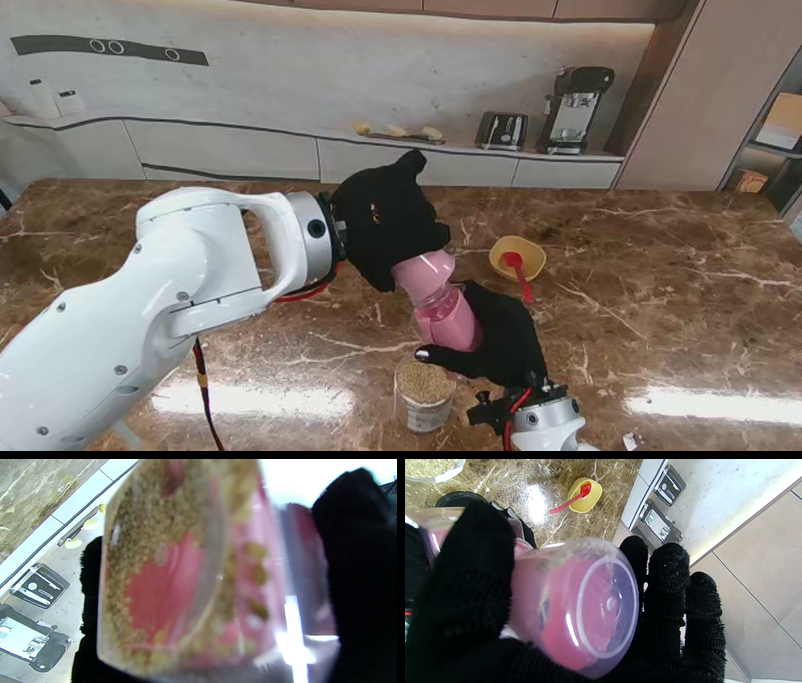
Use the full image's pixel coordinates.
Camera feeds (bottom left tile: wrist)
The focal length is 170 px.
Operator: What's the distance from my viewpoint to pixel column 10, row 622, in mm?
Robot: 460 millimetres
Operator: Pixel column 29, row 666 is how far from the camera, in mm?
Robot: 477 millimetres
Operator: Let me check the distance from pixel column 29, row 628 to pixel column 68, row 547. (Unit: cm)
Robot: 25.7 centimetres
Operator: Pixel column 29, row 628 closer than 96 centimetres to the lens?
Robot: yes
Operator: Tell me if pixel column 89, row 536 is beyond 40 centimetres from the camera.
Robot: yes
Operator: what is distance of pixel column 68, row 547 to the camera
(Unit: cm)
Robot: 53.9 centimetres
